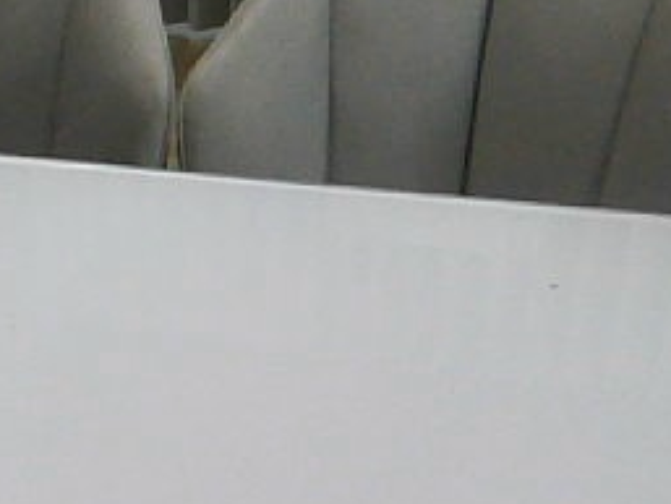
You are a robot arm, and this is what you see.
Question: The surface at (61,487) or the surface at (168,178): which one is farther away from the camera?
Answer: the surface at (168,178)

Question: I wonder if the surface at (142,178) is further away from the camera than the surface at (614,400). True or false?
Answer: true

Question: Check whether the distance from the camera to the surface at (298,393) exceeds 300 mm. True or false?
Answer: true

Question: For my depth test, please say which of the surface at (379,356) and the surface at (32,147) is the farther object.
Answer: the surface at (32,147)

